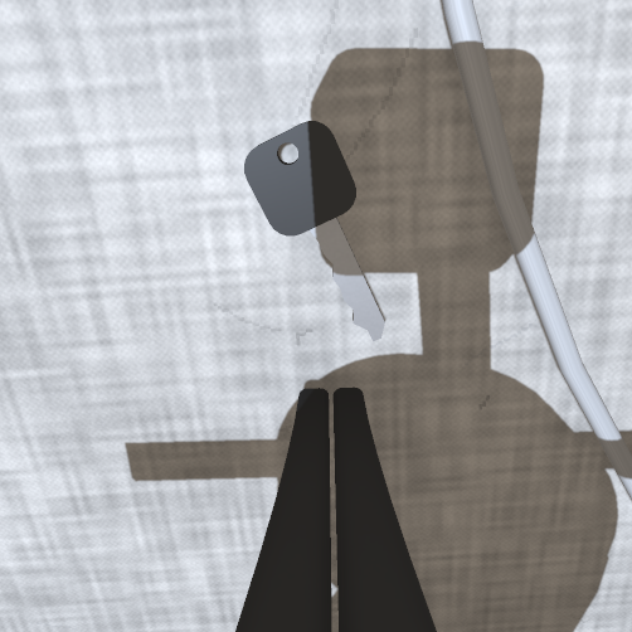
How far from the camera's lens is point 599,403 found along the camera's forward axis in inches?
4.57

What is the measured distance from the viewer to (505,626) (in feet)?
0.494

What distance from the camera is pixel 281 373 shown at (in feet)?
0.388

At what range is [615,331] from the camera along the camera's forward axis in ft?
0.375

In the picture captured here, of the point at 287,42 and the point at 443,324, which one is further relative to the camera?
the point at 443,324

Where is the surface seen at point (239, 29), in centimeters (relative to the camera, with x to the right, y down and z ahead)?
(-1.3, -5.0, 9.2)

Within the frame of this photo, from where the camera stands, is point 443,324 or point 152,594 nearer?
point 443,324

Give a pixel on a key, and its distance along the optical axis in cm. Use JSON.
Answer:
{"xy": [314, 207], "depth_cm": 10.0}

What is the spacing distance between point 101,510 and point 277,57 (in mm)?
115

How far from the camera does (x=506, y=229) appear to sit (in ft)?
0.336

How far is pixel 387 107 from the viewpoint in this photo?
0.097m

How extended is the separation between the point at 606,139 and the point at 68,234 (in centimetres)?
10.7

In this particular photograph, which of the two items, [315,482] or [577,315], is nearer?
[315,482]

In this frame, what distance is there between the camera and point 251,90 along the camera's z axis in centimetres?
9.6

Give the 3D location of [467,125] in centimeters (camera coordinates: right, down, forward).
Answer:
(2.9, -3.6, 9.8)

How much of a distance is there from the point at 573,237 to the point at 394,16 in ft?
0.182

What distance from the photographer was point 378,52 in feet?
0.306

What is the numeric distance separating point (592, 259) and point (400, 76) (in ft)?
0.180
